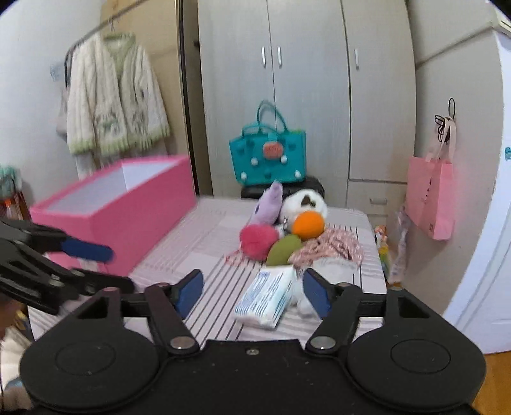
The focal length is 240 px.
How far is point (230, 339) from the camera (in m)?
0.218
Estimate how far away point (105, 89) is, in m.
0.826
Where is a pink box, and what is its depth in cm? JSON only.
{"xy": [126, 206], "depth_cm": 30.3}
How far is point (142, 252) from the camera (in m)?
0.347
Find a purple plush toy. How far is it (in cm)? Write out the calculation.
Position in the image: (268, 206)
Edges: (258, 200), (279, 210)
Span in the image = √((279 - 258)² + (210 - 200)²) = 23 px
Actual span ≈ 3.8 cm
Depth = focal length · actual span / span in the image = 240 · 3.8 / 23 = 39.7 cm
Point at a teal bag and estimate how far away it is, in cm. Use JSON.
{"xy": [265, 154], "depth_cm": 92.3}
